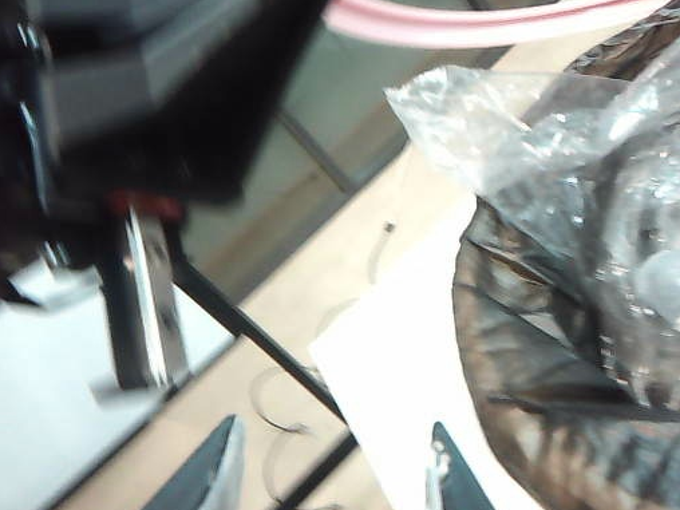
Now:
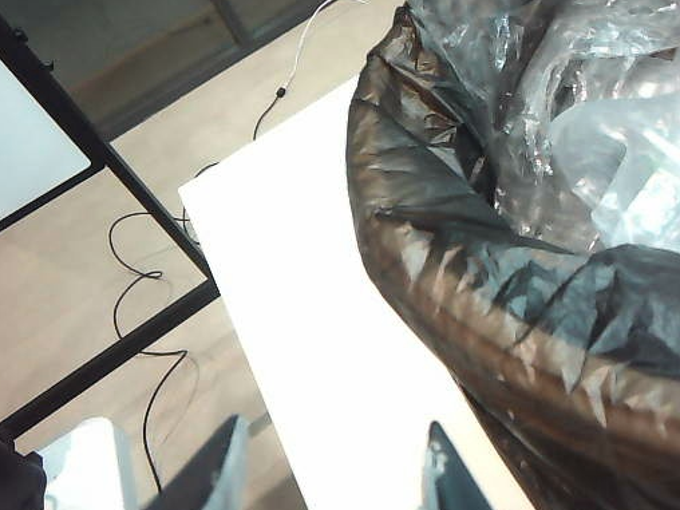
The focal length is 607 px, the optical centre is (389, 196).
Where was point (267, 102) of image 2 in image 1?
[377, 239]
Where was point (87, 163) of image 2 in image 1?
[226, 334]
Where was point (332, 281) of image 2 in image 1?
[470, 426]
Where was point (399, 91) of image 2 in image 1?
[491, 266]
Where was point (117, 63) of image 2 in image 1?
[240, 231]
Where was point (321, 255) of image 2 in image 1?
[454, 399]
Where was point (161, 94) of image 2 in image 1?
[281, 251]
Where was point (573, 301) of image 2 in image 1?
[677, 472]
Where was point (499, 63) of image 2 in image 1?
[578, 218]
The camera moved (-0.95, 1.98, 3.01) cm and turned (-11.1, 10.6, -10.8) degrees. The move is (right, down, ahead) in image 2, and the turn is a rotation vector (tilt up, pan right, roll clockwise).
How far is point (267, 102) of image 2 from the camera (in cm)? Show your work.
In image 1: (377, 239)
Lens distortion: small
Without the rotation = (377, 239) rotated by (11.1, -10.6, 10.8) degrees = (266, 107)
Shift in y = 107 - 102 = 5 px, too small to triangulate
Estimated depth ≈ 239.4 cm
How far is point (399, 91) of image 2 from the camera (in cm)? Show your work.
In image 1: (491, 266)
Lens distortion: small
Without the rotation = (491, 266) rotated by (11.1, -10.6, 10.8) degrees = (374, 155)
Shift in y = 155 - 91 = 64 px
Pixels from centre = 155 - 196 = -41 px
Depth = (focal length · move down - pixels from centre · move ahead) / shift = (607 · 1.98 - (-41) · 3.01) / 64 = (1201.86 - (-123.41)) / 64 = 1325.27 / 64 = 20.7 cm
